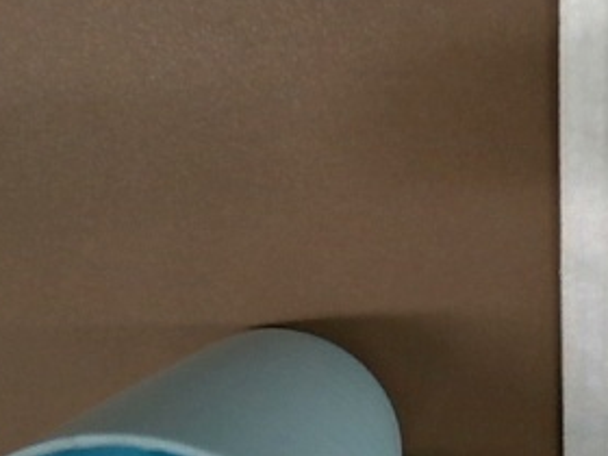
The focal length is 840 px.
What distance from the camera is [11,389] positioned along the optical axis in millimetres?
215

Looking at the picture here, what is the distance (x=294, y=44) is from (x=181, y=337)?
7.2cm

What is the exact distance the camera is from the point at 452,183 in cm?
18.1

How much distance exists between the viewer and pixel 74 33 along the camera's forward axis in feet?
0.636

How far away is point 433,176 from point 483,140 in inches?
0.52

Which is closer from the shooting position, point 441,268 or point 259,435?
point 259,435

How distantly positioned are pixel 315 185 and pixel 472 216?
35mm

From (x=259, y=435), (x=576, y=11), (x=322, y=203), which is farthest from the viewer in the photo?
(x=322, y=203)

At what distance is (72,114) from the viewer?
7.78 inches

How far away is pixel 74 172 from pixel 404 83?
0.078m

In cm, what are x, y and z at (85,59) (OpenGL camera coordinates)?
(-4.6, 3.6, -19.4)

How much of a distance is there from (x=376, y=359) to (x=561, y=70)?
0.248 ft

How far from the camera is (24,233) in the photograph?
20.6cm

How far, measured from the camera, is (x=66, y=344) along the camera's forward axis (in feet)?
0.687

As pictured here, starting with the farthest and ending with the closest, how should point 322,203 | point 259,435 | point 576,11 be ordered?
point 322,203 > point 576,11 > point 259,435

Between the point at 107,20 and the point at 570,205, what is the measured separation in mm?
107

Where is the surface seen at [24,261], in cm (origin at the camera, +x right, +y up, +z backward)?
(-6.4, -0.8, -20.7)

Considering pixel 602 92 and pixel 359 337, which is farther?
pixel 359 337

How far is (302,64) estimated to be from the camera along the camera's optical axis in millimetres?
184

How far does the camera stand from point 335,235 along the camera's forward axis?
0.620 ft

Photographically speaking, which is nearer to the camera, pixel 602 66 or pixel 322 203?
pixel 602 66

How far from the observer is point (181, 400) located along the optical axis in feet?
0.449

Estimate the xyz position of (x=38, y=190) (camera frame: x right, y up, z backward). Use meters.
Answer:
(-0.060, 0.008, -0.203)
